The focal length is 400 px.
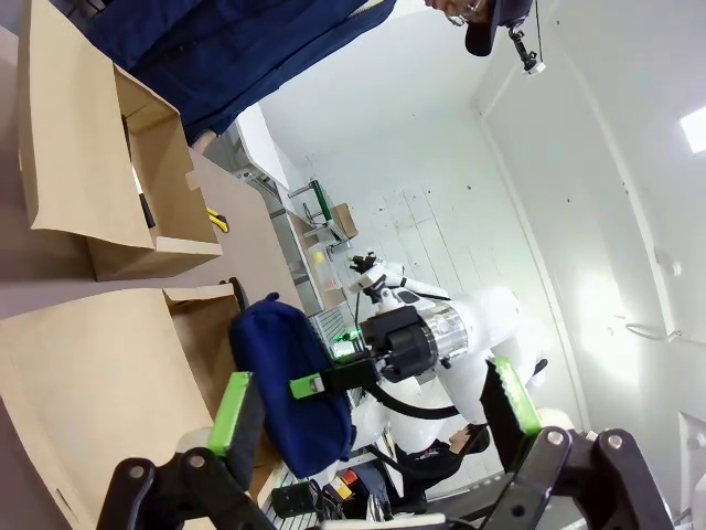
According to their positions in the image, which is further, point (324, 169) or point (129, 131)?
point (324, 169)

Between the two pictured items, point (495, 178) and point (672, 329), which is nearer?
point (672, 329)

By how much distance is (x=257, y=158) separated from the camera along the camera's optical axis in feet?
4.891

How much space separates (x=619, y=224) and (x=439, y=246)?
63.32 inches

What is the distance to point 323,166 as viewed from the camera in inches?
138.36

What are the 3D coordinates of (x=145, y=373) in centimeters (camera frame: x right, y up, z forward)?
(-16.2, -8.0, 27.7)

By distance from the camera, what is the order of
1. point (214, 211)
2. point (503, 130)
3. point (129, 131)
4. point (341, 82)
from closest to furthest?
point (129, 131), point (214, 211), point (341, 82), point (503, 130)

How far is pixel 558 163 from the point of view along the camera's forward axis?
2.648 m

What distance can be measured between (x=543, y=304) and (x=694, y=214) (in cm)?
199.9

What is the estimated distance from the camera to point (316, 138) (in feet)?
10.492

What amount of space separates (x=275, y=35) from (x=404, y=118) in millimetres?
2870

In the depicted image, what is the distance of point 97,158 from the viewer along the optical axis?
27.9 cm

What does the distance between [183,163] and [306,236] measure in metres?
1.775

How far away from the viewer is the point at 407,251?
348.4 cm

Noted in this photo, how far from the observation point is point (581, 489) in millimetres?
82

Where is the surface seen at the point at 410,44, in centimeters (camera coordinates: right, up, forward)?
(38.5, 149.3, 233.9)

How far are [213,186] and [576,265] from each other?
116.30 inches

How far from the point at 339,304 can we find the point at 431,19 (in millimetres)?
1940

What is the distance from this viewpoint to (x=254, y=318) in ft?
1.428

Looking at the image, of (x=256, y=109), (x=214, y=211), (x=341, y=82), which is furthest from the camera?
(x=341, y=82)

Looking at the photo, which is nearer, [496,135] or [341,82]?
[341,82]

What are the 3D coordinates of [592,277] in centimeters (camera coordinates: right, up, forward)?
(185.0, -5.2, 270.3)

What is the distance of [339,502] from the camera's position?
103.0 centimetres
